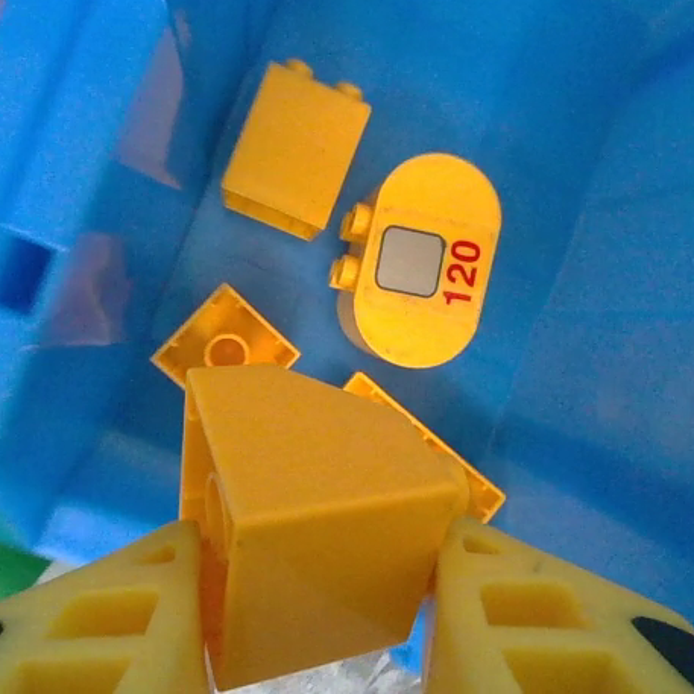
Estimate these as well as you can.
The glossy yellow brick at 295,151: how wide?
1.2 inches
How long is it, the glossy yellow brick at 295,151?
1.8 inches
